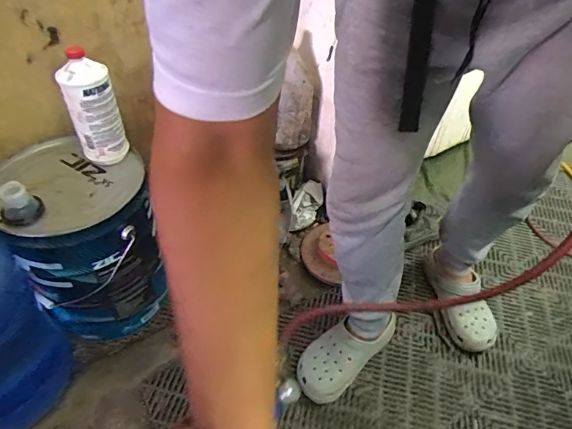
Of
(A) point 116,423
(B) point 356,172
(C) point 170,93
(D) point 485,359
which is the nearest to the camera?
(C) point 170,93

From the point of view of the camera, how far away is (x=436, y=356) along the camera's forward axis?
1.00m

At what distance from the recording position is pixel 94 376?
0.93m

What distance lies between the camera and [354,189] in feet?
2.10

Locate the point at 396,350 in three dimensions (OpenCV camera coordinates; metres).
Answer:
(0.262, 0.321, 1.007)

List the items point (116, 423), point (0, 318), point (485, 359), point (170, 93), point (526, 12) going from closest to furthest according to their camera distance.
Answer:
point (170, 93) → point (526, 12) → point (0, 318) → point (116, 423) → point (485, 359)

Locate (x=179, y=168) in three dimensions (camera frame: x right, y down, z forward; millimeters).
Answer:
(-69, -30, 280)

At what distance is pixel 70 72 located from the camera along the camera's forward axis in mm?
724

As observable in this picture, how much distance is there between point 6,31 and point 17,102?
0.380ft

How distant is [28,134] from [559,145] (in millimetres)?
945

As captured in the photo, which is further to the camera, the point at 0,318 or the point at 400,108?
the point at 0,318

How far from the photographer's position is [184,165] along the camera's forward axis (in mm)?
280

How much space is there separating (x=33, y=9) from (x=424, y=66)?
673mm

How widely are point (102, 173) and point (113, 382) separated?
17.65 inches

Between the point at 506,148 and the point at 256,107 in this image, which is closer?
the point at 256,107

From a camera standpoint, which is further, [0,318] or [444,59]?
[0,318]

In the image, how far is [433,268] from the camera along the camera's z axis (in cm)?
109.2

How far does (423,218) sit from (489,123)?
1.861ft

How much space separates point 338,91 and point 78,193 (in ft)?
1.70

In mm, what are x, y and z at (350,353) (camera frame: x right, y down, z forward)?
(141, 304, 928)

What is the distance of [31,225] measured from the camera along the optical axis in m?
0.75

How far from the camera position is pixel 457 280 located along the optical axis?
1056 millimetres

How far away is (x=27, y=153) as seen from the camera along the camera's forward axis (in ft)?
2.85
